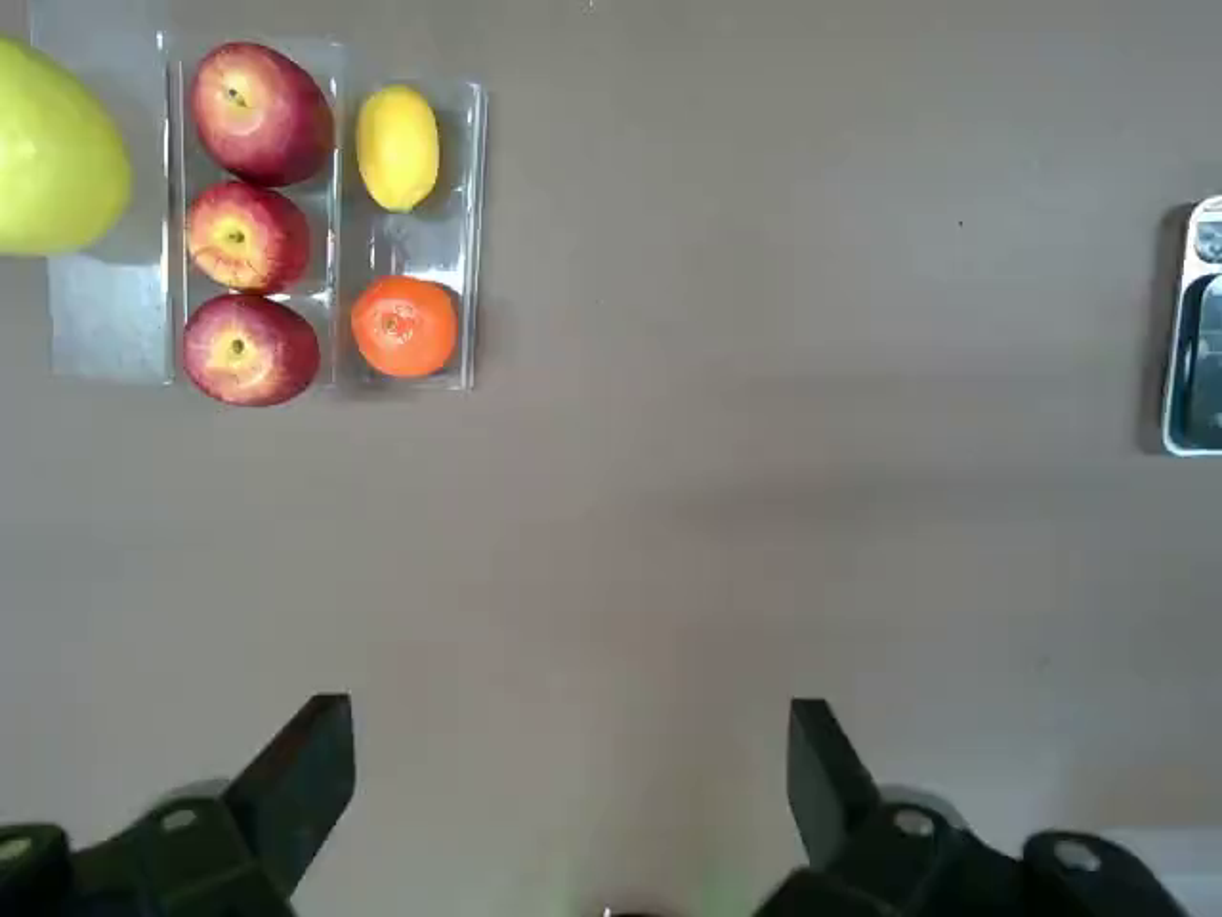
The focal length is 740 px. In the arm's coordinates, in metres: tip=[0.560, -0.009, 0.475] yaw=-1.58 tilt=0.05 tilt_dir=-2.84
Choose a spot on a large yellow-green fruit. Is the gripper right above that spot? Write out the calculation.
Large yellow-green fruit: pixel (56, 155)
Where the gripper would land: (605, 433)
Offset right in the image ≈ -0.286 m
Offset up in the image ≈ 0.175 m
Image right, in the arm's axes = (cos(yaw), sin(yaw)) = (cos(-1.58), sin(-1.58)) = (-0.009, -1.000)
Image up, in the arm's axes = (-sin(yaw), cos(yaw)) = (1.000, -0.009)
Move = offset right × image right + offset up × image up = -0.286 × (-0.009, -1.000) + 0.175 × (1.000, -0.009) = (0.178, 0.284) m
New position = tip + move = (0.560, -0.009) + (0.178, 0.284) = (0.738, 0.275) m
Length of the move = √(0.178² + 0.284²) = 0.335 m
Lined up (within 0.02 m)? 0.335 ≥ 0.02, so no
